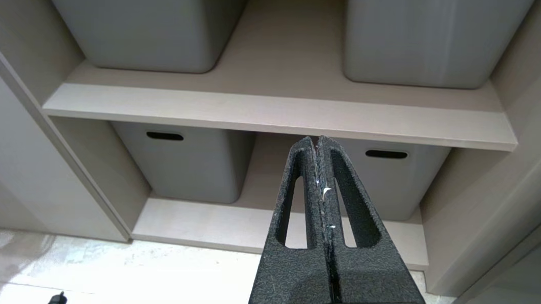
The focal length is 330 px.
Tell me how far into the scene the point at (441, 265) sits, measured from the camera.
Roughly 68.1 cm.
For the point at (93, 128) and the point at (499, 296), which is farther from the camera?
The point at (93, 128) sits farther back.
Check whether the distance from the camera to the point at (72, 105) is below 100 cm.
Yes
